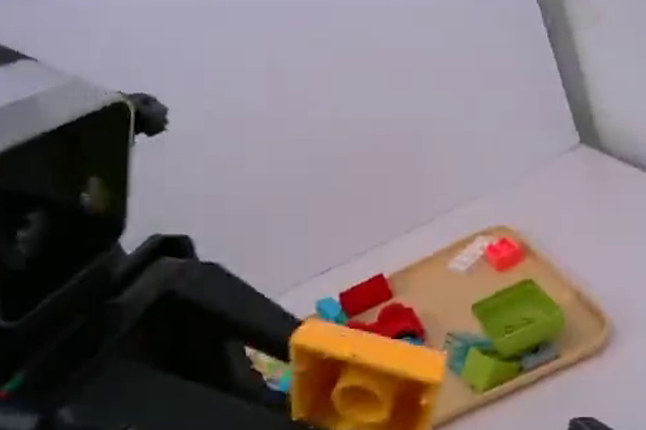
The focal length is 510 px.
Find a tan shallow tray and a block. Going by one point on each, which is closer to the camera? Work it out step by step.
Tan shallow tray: at (441, 294), depth ≈ 59.8 cm
Block: at (486, 372), depth ≈ 42.8 cm
Compare the depths: 42.8 < 59.8
Closer: block
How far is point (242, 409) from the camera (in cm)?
11.8
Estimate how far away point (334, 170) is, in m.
0.74
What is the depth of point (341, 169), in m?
0.74
